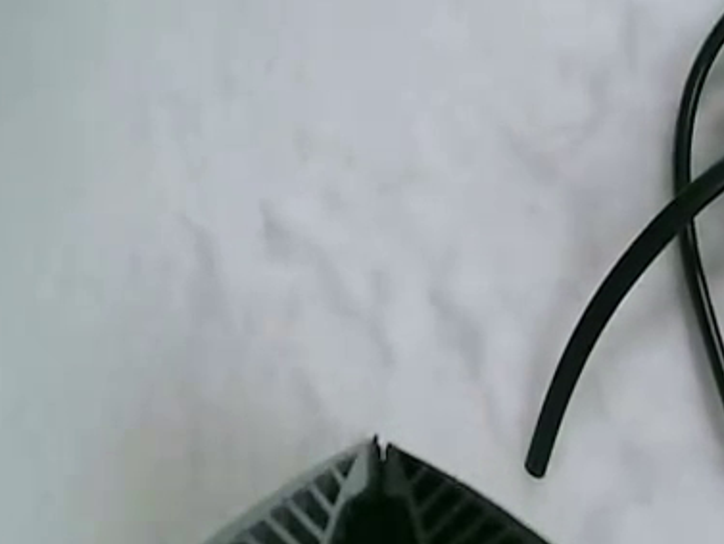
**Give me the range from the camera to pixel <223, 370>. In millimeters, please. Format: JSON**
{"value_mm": 187}

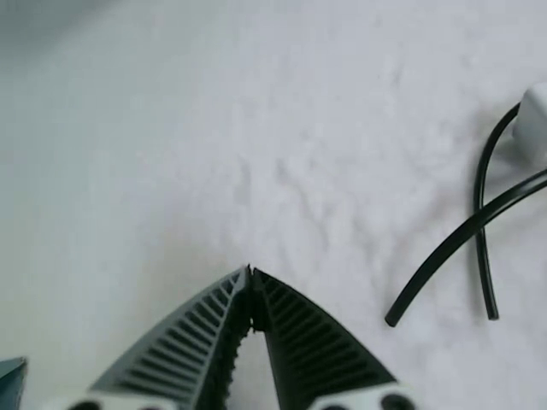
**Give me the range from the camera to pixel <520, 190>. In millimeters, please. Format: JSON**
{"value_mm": 117}

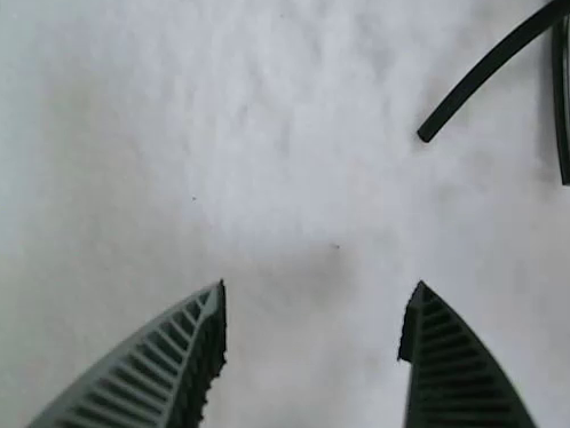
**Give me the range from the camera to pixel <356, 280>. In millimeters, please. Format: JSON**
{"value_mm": 144}

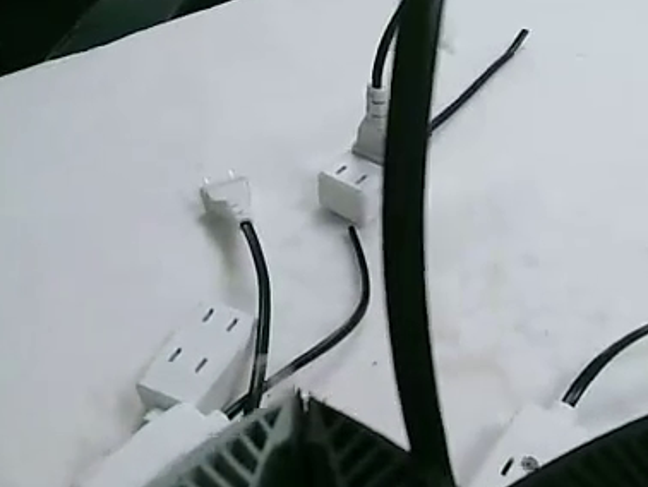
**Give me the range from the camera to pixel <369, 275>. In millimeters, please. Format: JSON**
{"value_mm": 307}

